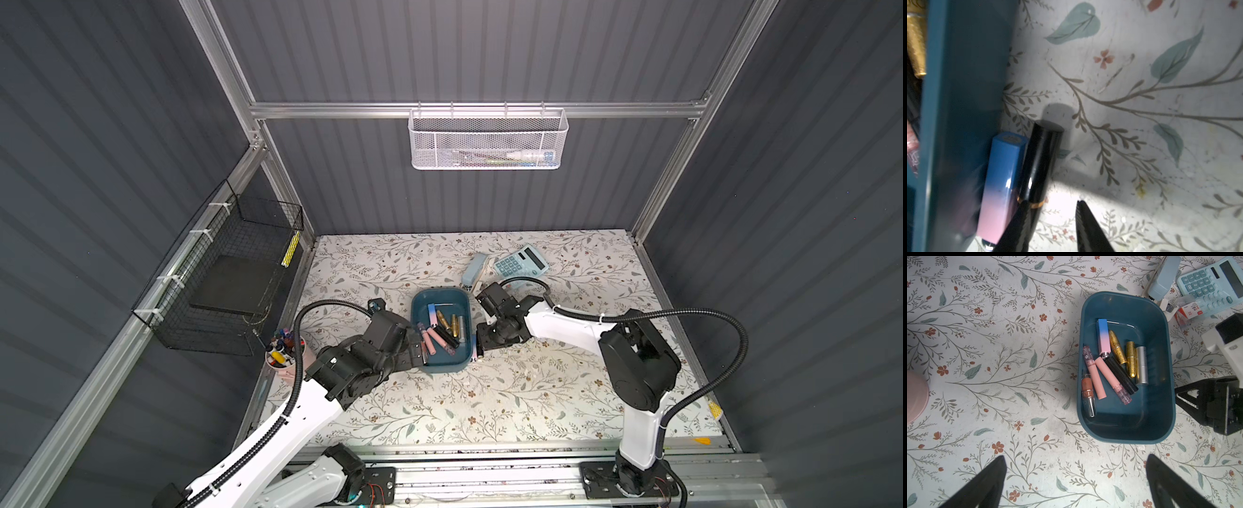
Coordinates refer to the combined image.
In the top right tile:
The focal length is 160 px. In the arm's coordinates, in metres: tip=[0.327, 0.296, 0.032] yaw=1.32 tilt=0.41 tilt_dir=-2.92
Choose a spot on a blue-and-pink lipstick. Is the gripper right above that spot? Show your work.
Blue-and-pink lipstick: at (1005, 177)
Spot straight below the gripper: (1062, 190)
Gap right in the image ≈ -0.033 m
Gap up in the image ≈ 0.015 m
Image right, in the arm's axes = (cos(yaw), sin(yaw)) = (cos(1.32), sin(1.32)) = (0.248, 0.969)
Image up, in the arm's axes = (-sin(yaw), cos(yaw)) = (-0.969, 0.248)
Move = gap right × image right + gap up × image up = -0.033 × (0.248, 0.969) + 0.015 × (-0.969, 0.248) = (-0.023, -0.028) m
Goal = tip + move = (0.327, 0.296) + (-0.023, -0.028) = (0.304, 0.268) m
Length of the move = √((-0.023)² + (-0.028)²) = 0.036 m
Lined up (within 0.02 m)? 0.036 ≥ 0.02, so no
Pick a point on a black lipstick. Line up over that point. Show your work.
Black lipstick: at (1041, 157)
Spot straight below the gripper: (1062, 190)
Gap right in the image ≈ -0.009 m
Gap up in the image ≈ 0.029 m
Image right, in the arm's axes = (cos(yaw), sin(yaw)) = (cos(1.32), sin(1.32)) = (0.248, 0.969)
Image up, in the arm's axes = (-sin(yaw), cos(yaw)) = (-0.969, 0.248)
Move = gap right × image right + gap up × image up = -0.009 × (0.248, 0.969) + 0.029 × (-0.969, 0.248) = (-0.030, -0.002) m
Goal = tip + move = (0.327, 0.296) + (-0.030, -0.002) = (0.297, 0.294) m
Length of the move = √((-0.030)² + (-0.002)²) = 0.030 m
Lined up already (within 0.02 m)? 0.030 ≥ 0.02, so no
